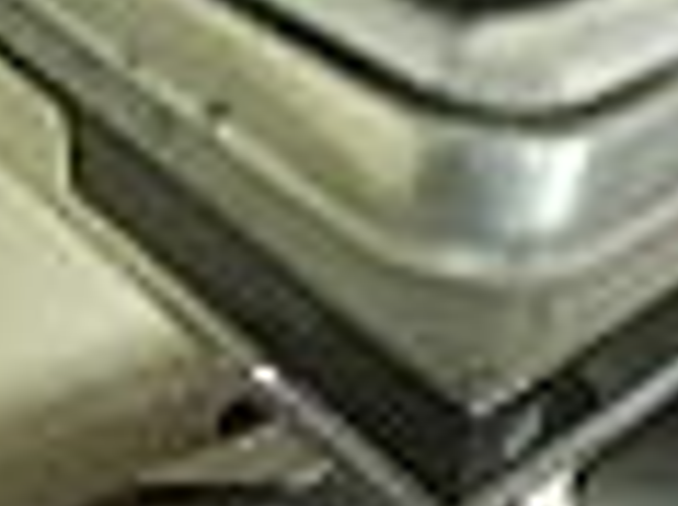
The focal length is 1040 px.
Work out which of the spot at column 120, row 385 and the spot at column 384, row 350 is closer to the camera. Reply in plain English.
The spot at column 384, row 350, by the look of it.
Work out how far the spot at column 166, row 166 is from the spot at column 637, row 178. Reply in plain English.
Around 0.108m.
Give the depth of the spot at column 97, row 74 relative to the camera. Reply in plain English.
Its depth is about 0.258m.
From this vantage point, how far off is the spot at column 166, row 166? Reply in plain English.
About 0.255m from the camera.
